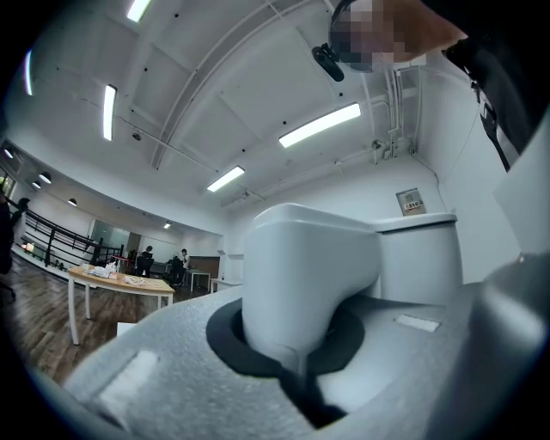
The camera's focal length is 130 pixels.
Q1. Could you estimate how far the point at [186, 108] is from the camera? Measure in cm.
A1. 151.0 centimeters

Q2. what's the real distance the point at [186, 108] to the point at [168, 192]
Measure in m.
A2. 2.394 meters

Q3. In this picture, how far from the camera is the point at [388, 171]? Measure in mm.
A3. 1974 millimeters

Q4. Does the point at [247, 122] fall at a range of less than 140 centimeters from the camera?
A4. no

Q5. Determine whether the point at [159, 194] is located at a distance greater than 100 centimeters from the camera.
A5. yes

